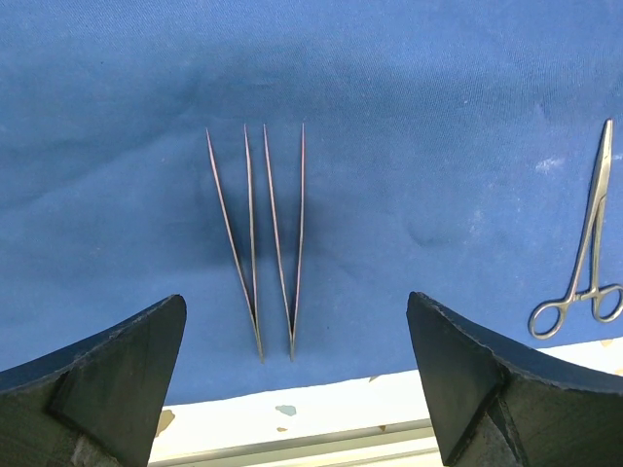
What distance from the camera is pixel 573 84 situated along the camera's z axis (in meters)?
0.18

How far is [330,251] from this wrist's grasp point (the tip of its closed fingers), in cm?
5.8

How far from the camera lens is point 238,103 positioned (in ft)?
0.54

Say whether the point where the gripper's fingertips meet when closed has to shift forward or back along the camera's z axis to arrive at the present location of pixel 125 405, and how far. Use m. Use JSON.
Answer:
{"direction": "back", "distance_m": 0.049}

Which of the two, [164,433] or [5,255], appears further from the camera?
[164,433]

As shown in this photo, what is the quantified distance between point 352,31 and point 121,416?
6.34 inches

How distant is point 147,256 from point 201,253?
2.6 centimetres

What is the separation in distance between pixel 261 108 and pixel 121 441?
132 millimetres

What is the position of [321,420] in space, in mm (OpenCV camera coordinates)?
(3, 126, 259)

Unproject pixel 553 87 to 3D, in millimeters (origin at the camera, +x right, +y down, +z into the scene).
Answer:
(115, -73, 184)

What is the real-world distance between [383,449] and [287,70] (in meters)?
0.27

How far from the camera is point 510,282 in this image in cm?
23.3

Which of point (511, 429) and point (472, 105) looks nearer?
point (511, 429)

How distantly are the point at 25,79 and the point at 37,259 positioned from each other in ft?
0.27

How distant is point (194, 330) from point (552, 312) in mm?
227

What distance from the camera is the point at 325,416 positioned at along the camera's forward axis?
0.26 meters

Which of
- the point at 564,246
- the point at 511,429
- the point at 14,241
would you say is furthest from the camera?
the point at 564,246

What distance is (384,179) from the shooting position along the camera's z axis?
19.1cm

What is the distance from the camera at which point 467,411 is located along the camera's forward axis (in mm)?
93

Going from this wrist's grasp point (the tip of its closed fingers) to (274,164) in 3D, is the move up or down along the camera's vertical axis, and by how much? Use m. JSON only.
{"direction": "up", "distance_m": 0.058}

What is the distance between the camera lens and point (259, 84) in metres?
0.16

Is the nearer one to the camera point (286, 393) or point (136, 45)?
point (136, 45)

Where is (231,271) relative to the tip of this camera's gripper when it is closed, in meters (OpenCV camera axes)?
(-0.037, -0.006, 0.048)

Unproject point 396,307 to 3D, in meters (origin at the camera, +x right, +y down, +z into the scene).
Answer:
(0.047, 0.042, 0.225)

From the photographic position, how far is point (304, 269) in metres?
0.20

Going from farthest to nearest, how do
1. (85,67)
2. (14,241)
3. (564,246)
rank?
1. (564,246)
2. (14,241)
3. (85,67)

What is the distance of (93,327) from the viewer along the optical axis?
197 mm
